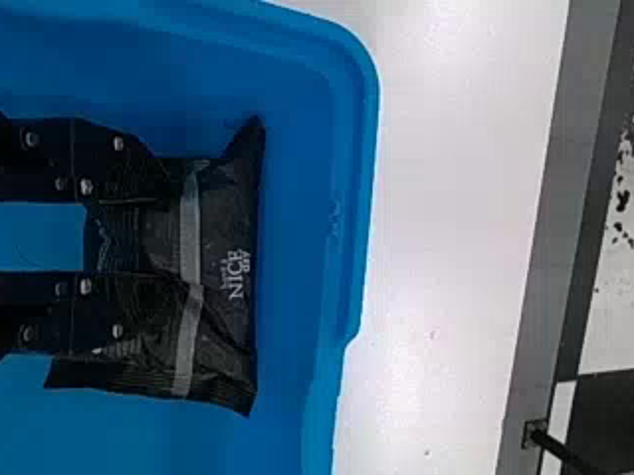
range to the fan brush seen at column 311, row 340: not in frame
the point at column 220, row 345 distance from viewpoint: 7.6 in
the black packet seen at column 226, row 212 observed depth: 7.3 in
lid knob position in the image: not in frame
